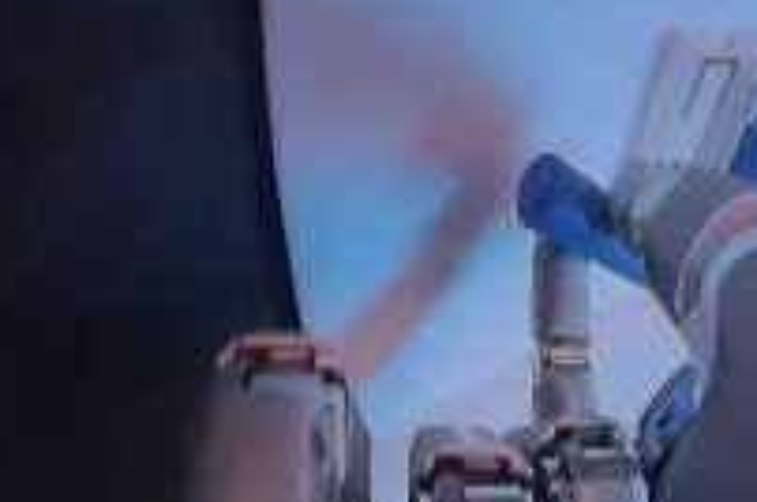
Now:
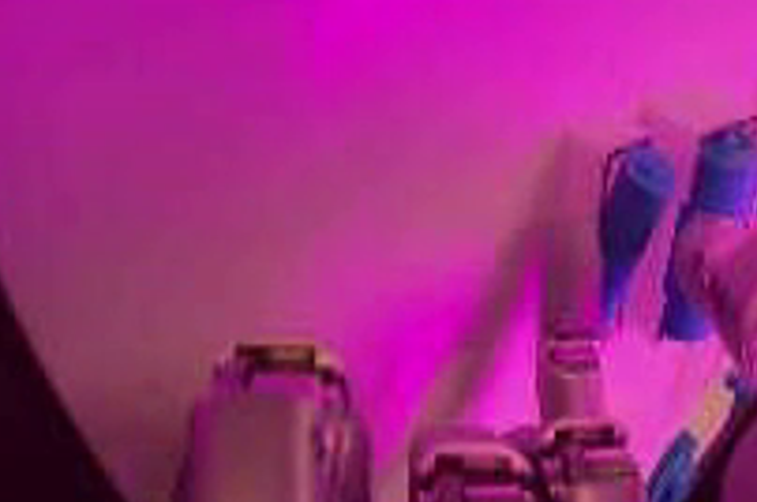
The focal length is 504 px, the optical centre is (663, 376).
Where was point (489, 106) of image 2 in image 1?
out of view
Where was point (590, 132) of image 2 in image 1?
[691, 36]
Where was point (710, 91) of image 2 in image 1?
out of view
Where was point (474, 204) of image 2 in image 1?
[597, 58]
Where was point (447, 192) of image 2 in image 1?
[582, 40]
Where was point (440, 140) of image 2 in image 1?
out of view
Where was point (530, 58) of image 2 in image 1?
out of view
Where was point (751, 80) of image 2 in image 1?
out of view
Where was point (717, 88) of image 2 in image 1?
out of view
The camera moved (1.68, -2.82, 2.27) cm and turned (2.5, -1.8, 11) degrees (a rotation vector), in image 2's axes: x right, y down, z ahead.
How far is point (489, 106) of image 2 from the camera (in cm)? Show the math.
In image 1: out of view, so can't triangulate
Depth by eye ≈ 9.8 cm
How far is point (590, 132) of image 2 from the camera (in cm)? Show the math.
In image 1: (691, 36)
Lens distortion: too large to triangulate
Depth by eye ≈ 12.9 cm
